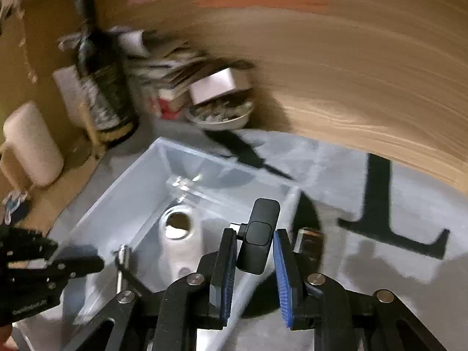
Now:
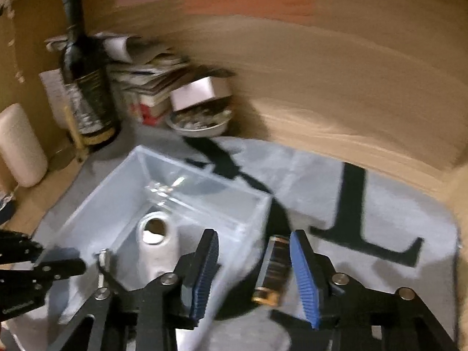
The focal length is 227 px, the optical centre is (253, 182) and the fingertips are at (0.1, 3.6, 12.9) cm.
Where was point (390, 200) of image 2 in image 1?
[416, 191]
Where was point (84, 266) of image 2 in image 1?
[102, 264]
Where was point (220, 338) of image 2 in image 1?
[247, 337]
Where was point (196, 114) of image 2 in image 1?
[216, 107]
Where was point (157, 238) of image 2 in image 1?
[180, 232]
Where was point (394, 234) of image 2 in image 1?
[421, 226]
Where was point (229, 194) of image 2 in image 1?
[253, 187]
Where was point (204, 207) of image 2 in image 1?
[228, 200]
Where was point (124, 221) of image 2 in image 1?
[144, 216]
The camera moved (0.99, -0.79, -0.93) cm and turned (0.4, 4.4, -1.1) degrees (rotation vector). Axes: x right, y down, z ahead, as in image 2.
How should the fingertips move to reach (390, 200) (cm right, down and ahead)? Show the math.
Match in image 1: (416, 191)
Lens distortion: too large to triangulate
Depth by eye ≈ 29.9 cm
Right of the camera ≈ 20.9 cm
Down from the camera ≈ 2.7 cm
From the fingertips = (right, down, depth) - fingertips = (20.9, 2.7, 29.9) - (0.1, 3.6, 12.9) = (20.8, -0.9, 17.0) cm
Would closing now pinch that exact spot? no
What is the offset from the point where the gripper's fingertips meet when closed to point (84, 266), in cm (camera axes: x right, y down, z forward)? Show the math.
Match in image 1: (102, 264)
Lens distortion: too large to triangulate
Depth by eye ≈ 17.0 cm
Right of the camera ≈ -17.0 cm
Down from the camera ≈ 8.4 cm
From the fingertips = (right, down, depth) - fingertips = (-17.0, 8.4, 17.0) - (0.1, 3.6, 12.9) = (-17.1, 4.8, 4.1) cm
Would closing now pinch that exact spot? no
